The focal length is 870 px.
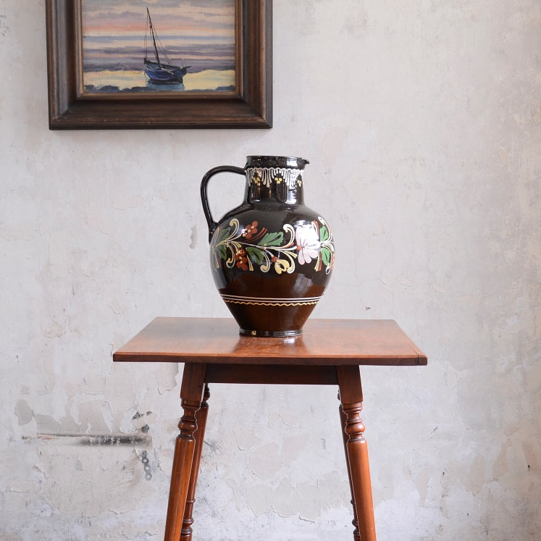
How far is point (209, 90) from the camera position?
2485 millimetres

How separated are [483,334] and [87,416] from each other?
3.90ft

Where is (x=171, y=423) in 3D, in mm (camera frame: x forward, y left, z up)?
(2566, 295, -455)

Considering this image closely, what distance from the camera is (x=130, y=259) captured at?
2546 millimetres

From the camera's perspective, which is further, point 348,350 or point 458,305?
point 458,305

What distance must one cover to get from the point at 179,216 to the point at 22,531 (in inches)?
42.0

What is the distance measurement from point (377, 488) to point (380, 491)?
12 mm

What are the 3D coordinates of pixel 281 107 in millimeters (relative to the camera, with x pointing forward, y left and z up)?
(2497, -31, 458)

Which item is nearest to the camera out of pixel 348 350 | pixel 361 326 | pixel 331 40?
pixel 348 350

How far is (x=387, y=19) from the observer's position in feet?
8.15

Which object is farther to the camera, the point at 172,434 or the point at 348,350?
the point at 172,434

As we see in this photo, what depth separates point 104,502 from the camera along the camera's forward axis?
2.58m

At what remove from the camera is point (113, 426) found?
2.57 meters

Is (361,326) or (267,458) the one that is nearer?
(361,326)

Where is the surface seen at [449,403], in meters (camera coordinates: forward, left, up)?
(2.52, -0.52, -0.39)

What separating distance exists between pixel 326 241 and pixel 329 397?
85 centimetres

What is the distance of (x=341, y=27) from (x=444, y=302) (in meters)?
0.83

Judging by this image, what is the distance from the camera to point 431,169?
2.50 metres

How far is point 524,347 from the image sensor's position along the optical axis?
8.21ft

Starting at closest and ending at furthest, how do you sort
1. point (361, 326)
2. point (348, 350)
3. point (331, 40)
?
point (348, 350) → point (361, 326) → point (331, 40)

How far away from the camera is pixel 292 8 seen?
2485 millimetres

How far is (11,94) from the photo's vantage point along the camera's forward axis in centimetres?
254

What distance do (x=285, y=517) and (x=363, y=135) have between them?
1.14m
